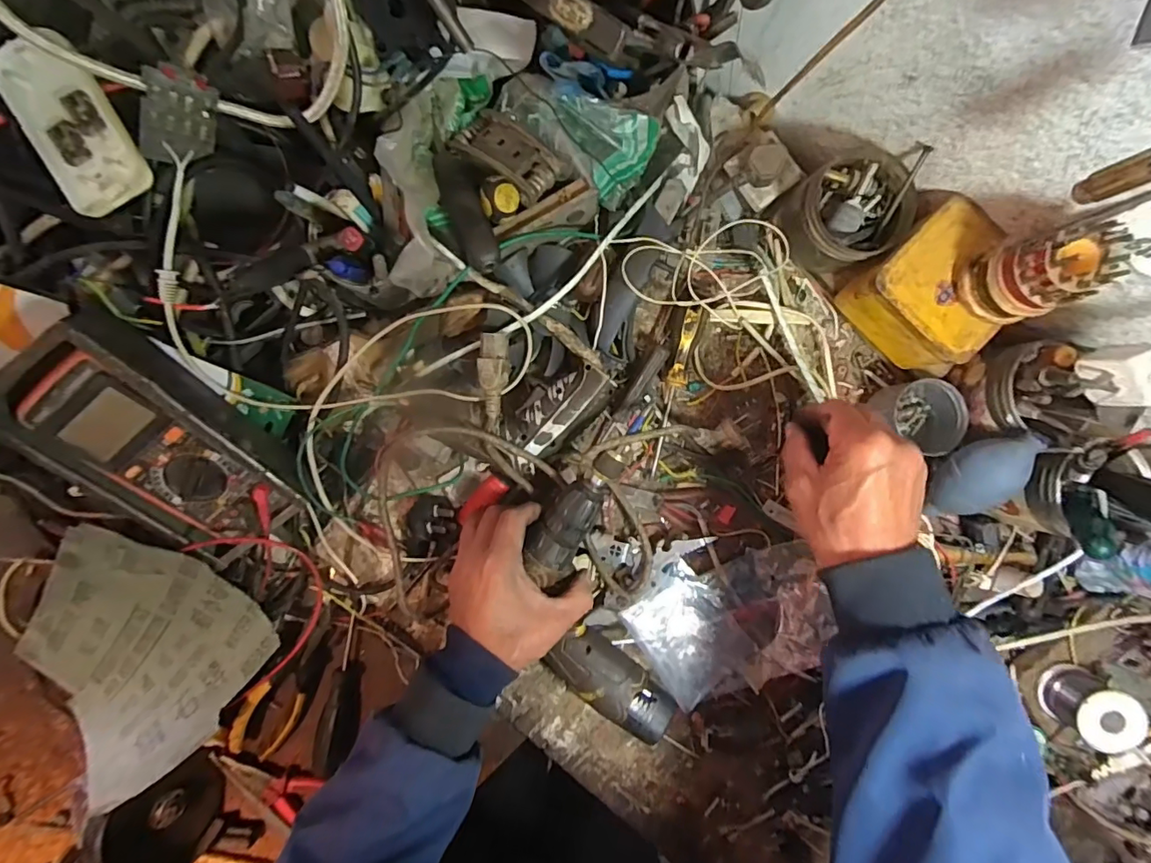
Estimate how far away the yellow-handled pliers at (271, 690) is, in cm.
49.7
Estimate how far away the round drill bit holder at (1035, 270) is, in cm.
36.7
